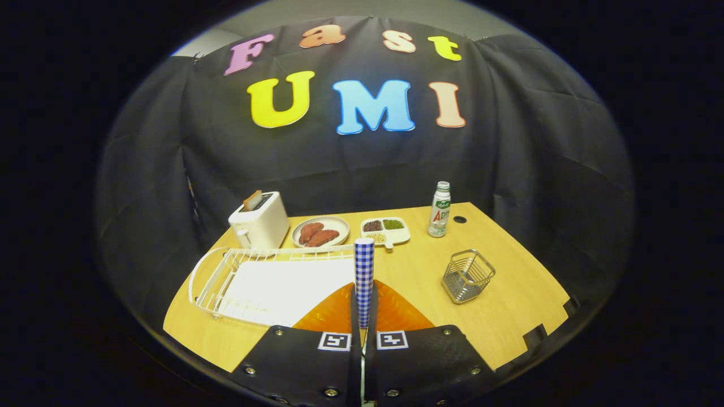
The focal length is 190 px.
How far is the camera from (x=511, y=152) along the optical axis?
0.70 meters

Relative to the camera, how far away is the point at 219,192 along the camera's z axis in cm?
74.4

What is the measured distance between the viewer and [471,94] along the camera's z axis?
27.22 inches

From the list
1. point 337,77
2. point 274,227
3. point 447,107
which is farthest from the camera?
point 447,107

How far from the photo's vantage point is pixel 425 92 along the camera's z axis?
0.69m

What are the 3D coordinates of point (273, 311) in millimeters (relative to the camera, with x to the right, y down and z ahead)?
(-216, 266, 328)

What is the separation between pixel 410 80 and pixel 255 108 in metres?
0.76

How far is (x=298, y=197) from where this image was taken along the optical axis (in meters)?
0.83

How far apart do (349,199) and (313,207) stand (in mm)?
176

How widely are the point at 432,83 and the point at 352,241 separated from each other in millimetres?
928

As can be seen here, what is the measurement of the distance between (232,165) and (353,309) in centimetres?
94.6

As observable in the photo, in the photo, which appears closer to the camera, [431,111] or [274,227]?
[274,227]

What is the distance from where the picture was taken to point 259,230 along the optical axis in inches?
18.45

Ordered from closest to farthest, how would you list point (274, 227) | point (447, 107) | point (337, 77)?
1. point (274, 227)
2. point (337, 77)
3. point (447, 107)

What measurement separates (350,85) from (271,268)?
883mm

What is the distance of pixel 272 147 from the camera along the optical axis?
71.4 cm

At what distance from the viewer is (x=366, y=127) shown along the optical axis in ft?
2.44

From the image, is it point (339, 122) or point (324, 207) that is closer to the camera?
point (339, 122)

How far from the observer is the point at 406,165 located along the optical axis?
834 millimetres

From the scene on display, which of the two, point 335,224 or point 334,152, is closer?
point 335,224

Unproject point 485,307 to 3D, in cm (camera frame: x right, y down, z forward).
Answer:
(27.0, 25.3, 30.2)

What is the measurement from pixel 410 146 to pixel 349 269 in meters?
0.67

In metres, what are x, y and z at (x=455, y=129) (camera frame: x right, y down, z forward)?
(0.451, -0.474, 0.781)
